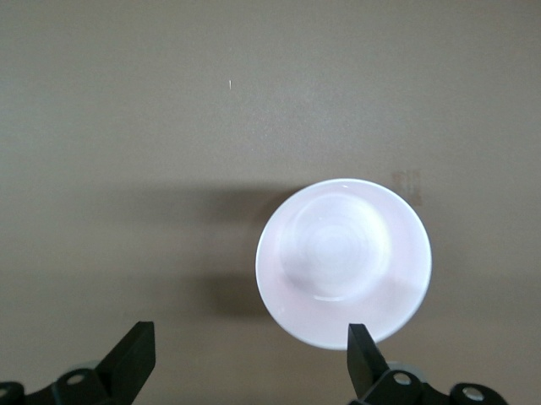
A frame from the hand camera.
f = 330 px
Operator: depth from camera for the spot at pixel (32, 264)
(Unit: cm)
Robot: Approximately 26.7 centimeters.
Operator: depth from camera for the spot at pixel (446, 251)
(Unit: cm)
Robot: Approximately 26.6 centimeters.
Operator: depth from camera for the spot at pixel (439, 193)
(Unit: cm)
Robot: Approximately 25.9 centimeters.
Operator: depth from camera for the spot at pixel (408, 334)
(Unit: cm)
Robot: Approximately 27.5 centimeters.
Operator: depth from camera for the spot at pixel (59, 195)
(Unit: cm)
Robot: Approximately 25.9 centimeters.
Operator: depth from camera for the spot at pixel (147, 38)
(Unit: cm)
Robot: Approximately 24.3 centimeters.
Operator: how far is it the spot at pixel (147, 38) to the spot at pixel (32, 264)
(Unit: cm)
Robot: Approximately 20.4 centimeters.
